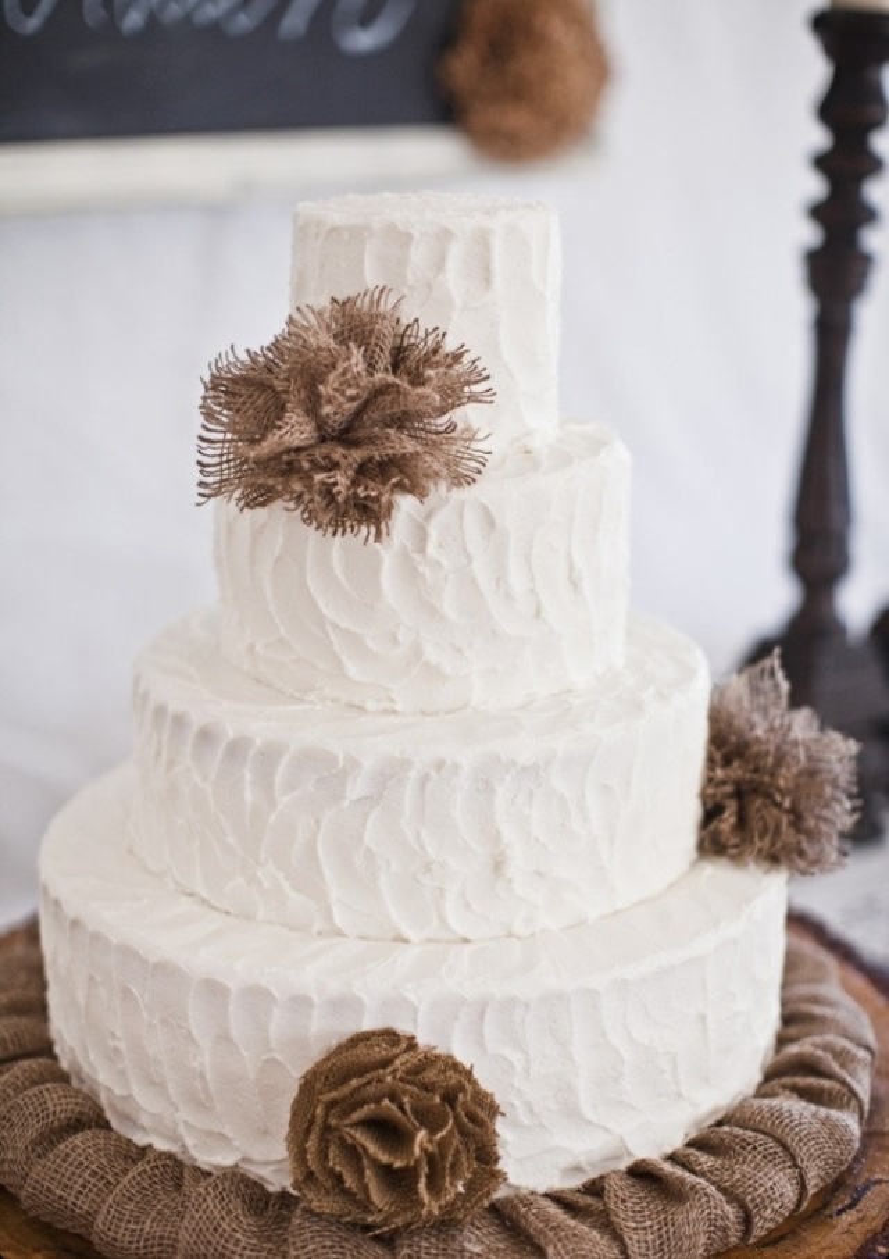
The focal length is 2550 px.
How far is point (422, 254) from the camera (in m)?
1.10
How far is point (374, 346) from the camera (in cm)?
106.9
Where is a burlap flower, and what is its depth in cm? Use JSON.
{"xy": [341, 416], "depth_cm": 105.6}
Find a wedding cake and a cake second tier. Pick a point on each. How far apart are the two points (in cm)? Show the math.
Wedding cake: pixel (416, 771), depth ≈ 108.8 cm
Cake second tier: pixel (416, 795), depth ≈ 109.1 cm
Difference across the image ≈ 1.0 cm
Depth difference = 109.1 − 108.8 = 0.3 cm
Distance = √(difference across the image² + depth difference²) = √(1.0² + 0.3²) = 1.0 cm
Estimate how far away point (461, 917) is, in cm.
110.8
